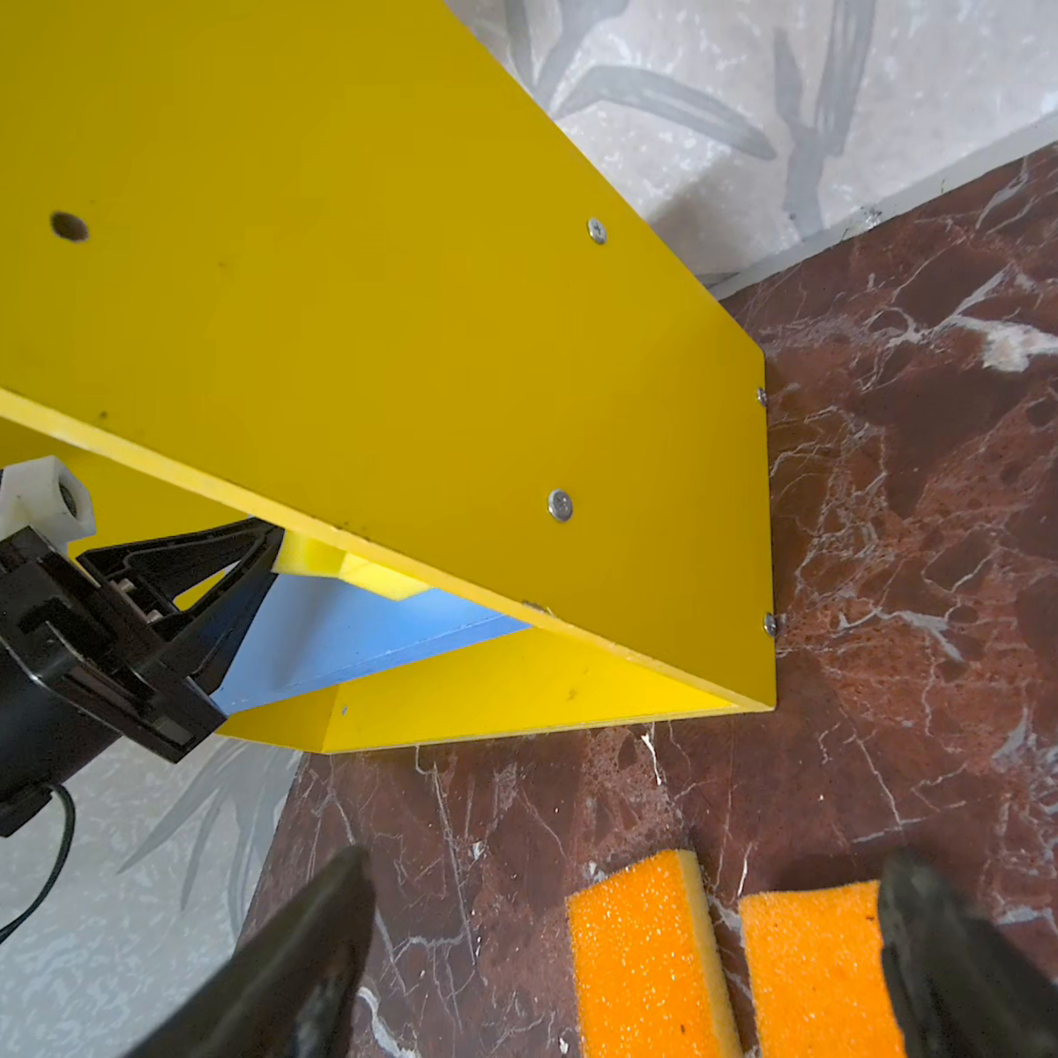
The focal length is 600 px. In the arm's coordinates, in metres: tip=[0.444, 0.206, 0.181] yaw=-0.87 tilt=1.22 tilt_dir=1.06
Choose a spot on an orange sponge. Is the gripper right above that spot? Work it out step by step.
Orange sponge: pixel (649, 967)
Where the gripper would land: (976, 921)
Gap right in the image ≈ -0.126 m
Gap up in the image ≈ -0.010 m
Image right, in the arm's axes = (cos(yaw), sin(yaw)) = (cos(-0.87), sin(-0.87)) = (0.645, -0.764)
Image up, in the arm's axes = (-sin(yaw), cos(yaw)) = (0.764, 0.645)
Move = gap right * image right + gap up * image up = -0.126 * (0.645, -0.764) + (-0.010) * (0.764, 0.645) = (-0.089, 0.090) m
Goal = tip + move = (0.444, 0.206) + (-0.089, 0.090) = (0.355, 0.296) m
Length of the move = sqrt((-0.089)^2 + 0.090^2) = 0.127 m
Lined up (within 0.02 m)? 0.127 >= 0.02, so no
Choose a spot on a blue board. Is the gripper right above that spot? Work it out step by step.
Blue board: pixel (331, 633)
Where the gripper would land: (976, 921)
Gap right in the image ≈ -0.217 m
Gap up in the image ≈ 0.121 m
Image right, in the arm's axes = (cos(yaw), sin(yaw)) = (cos(-0.87), sin(-0.87)) = (0.645, -0.764)
Image up, in the arm's axes = (-sin(yaw), cos(yaw)) = (0.764, 0.645)
Move = gap right * image right + gap up * image up = -0.217 * (0.645, -0.764) + 0.121 * (0.764, 0.645) = (-0.048, 0.244) m
Goal = tip + move = (0.444, 0.206) + (-0.048, 0.244) = (0.396, 0.450) m
Length of the move = sqrt((-0.048)^2 + 0.244^2) = 0.249 m
Lined up (within 0.02 m)? 0.249 >= 0.02, so no
